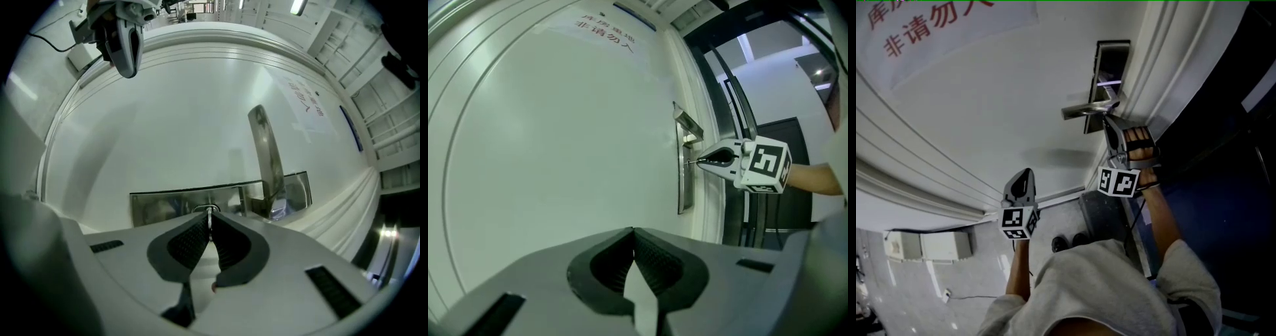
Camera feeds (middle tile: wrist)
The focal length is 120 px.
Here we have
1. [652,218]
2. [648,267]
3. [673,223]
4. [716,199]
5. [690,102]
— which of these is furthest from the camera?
[690,102]

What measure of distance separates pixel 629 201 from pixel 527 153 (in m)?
0.171

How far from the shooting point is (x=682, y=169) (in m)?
0.296

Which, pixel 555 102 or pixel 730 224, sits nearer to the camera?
pixel 555 102

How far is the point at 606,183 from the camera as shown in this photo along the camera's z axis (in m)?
0.177

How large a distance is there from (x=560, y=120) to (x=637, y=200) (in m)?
0.184

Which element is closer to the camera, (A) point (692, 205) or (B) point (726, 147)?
(B) point (726, 147)

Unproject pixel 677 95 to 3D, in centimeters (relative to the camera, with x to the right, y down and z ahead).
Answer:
(14.5, -26.6, 37.1)

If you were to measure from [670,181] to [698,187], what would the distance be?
12.5 cm

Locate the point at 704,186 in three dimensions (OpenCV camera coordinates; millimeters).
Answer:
(206, 59, 326)

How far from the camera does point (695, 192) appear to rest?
328mm

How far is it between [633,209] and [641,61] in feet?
1.345

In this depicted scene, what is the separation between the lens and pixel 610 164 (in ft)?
0.607

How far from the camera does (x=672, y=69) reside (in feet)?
1.315

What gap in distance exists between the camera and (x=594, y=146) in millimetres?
172

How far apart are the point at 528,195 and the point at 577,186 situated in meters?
0.067

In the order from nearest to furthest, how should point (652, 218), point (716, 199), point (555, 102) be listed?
point (555, 102), point (652, 218), point (716, 199)

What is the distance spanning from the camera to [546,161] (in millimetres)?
129

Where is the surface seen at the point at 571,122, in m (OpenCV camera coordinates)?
(-0.101, -0.069, 0.153)

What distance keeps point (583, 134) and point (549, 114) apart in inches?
2.30

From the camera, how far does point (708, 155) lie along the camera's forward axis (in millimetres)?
267

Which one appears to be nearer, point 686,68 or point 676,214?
point 676,214

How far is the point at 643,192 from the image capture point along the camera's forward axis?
219 mm
